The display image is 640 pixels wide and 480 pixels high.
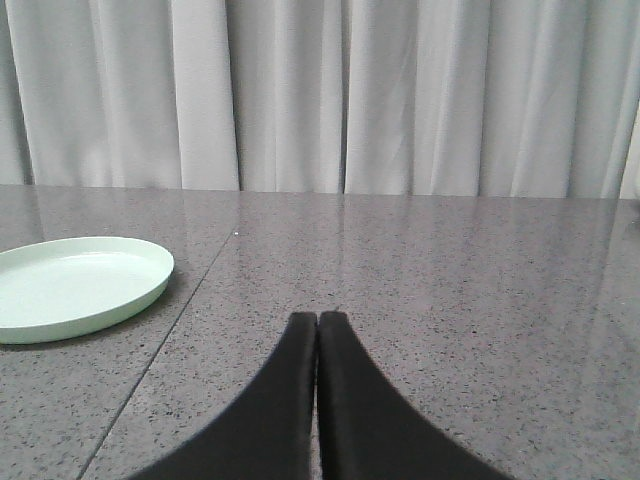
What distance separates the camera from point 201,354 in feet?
1.169

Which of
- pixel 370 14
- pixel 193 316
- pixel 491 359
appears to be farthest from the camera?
pixel 370 14

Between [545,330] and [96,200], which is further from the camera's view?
[96,200]

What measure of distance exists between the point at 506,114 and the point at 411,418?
2.573 ft

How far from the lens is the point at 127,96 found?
0.763 metres

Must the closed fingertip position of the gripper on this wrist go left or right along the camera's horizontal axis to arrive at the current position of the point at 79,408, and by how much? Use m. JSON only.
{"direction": "left", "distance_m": 0.143}

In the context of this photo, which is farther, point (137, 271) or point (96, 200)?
point (96, 200)

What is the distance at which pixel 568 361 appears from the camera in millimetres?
347

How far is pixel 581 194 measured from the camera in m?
0.803

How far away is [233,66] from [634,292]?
0.595 meters

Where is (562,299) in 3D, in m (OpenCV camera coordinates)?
(0.215, 0.067, 0.438)

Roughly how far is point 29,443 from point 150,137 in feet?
1.941

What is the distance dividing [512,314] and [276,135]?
1.577ft

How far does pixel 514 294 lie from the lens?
446 mm

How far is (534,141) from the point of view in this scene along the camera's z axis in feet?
2.543

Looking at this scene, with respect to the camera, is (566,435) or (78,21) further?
(78,21)

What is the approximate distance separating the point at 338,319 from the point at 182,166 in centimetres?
73.4

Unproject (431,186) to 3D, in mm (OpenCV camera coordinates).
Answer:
(183, -61, 800)

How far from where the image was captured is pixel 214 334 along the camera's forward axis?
0.383 m

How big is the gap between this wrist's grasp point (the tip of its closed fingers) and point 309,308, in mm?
306

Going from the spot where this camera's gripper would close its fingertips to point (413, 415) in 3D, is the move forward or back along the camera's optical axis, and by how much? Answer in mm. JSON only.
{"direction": "back", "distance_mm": 49}

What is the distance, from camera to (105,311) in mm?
373

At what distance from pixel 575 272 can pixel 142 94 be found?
0.645 meters

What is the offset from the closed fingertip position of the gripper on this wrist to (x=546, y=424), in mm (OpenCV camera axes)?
(131, 86, 166)

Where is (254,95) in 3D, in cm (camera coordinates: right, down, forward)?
(-9.9, -19.9, 76.5)

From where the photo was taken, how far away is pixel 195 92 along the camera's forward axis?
2.443 ft

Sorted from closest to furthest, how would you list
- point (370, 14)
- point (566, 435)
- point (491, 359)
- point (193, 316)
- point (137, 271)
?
1. point (566, 435)
2. point (491, 359)
3. point (193, 316)
4. point (137, 271)
5. point (370, 14)
